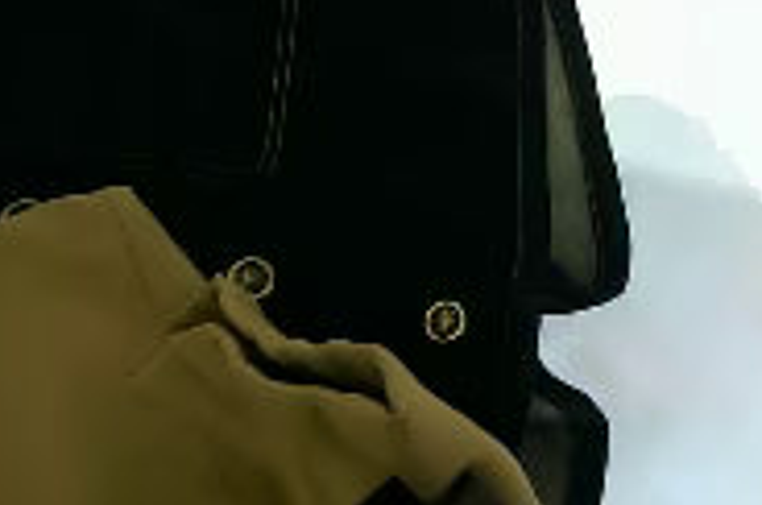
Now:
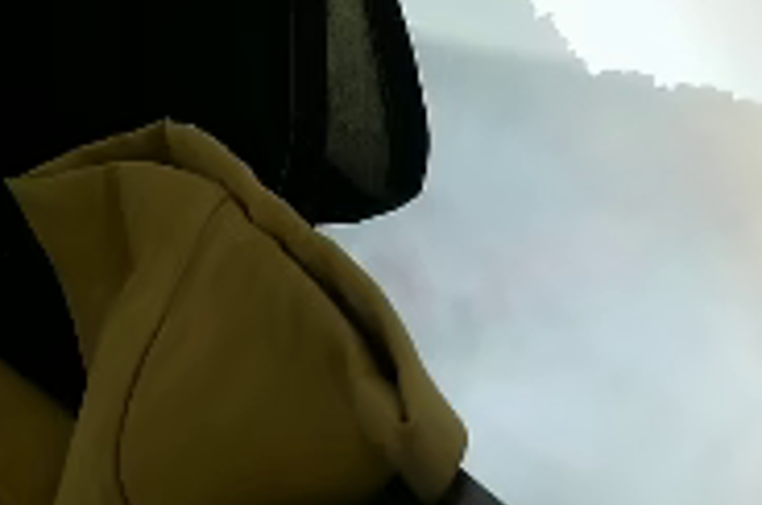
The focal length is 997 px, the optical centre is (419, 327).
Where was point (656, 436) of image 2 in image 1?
out of view
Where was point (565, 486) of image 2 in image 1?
out of view
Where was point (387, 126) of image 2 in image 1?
[597, 235]
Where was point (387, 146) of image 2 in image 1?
[597, 253]
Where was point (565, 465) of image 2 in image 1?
out of view
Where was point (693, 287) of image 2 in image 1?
out of view
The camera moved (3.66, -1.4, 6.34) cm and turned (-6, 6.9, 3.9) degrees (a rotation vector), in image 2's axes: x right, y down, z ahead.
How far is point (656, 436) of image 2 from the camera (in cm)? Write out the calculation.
Match in image 1: out of view, so can't triangulate
Depth: about 46.8 cm
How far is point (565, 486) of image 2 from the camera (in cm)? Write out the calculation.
Match in image 1: out of view, so can't triangulate
Depth: about 44.5 cm
